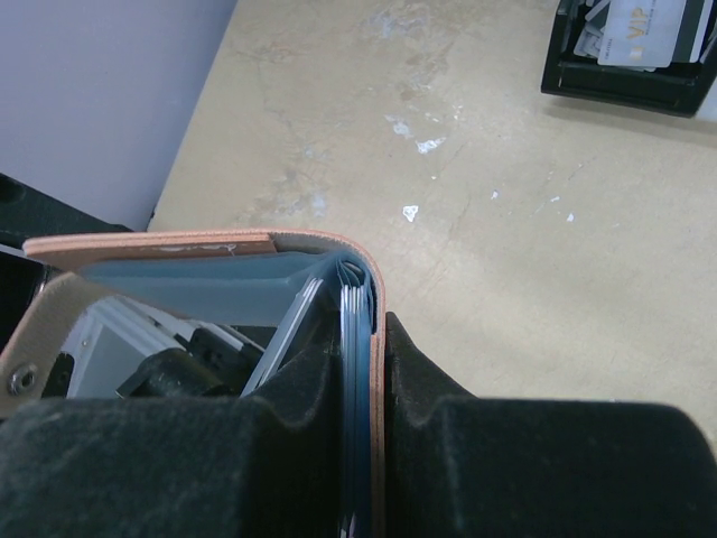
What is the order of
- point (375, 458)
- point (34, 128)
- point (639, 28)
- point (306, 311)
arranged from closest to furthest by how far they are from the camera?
point (375, 458), point (306, 311), point (639, 28), point (34, 128)

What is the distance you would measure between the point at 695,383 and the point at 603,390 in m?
0.07

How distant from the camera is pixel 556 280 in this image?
0.40 meters

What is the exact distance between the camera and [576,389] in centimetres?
38.7

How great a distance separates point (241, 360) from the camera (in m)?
0.51

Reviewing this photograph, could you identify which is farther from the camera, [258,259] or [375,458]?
[258,259]

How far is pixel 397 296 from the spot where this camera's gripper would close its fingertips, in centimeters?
30.9

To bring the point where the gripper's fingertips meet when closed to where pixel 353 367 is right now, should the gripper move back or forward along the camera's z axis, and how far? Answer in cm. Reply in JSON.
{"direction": "back", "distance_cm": 5.2}

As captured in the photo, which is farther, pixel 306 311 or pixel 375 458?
pixel 306 311

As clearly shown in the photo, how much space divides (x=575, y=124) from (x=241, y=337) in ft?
1.40

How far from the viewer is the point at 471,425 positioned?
0.115ft

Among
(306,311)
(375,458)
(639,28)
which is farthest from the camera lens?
(639,28)

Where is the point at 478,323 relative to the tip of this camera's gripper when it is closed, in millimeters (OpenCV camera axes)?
(110, 31, 274)

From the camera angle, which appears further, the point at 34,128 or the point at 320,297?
the point at 34,128

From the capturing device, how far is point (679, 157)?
0.37 metres

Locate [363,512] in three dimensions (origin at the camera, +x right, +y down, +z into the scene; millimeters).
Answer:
(0, 48, 89)

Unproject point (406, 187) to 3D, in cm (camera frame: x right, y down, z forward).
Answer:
(4.2, -9.1, 46.0)

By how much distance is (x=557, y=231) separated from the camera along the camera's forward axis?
0.40 metres

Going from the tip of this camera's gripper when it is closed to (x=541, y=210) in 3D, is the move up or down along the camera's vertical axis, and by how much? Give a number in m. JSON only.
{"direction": "up", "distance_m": 0.076}

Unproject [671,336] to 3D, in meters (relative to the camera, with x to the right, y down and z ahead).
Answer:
(0.255, 0.052, 0.362)

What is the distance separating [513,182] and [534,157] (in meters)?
0.03

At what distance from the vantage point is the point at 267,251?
10.8 centimetres

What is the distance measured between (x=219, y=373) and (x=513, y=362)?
32.5 cm

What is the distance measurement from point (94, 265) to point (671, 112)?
0.41m

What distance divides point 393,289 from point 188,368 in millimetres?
211

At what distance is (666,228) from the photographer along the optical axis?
1.209ft

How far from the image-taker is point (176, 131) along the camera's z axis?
0.61 metres
